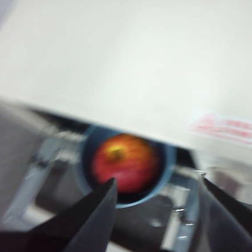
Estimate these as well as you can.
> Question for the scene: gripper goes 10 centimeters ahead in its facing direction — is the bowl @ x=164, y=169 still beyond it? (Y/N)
Y
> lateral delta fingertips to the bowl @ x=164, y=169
0.6 centimeters right
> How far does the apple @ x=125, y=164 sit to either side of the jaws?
3.9 centimeters left
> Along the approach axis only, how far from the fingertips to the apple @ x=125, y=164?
15.0 centimeters
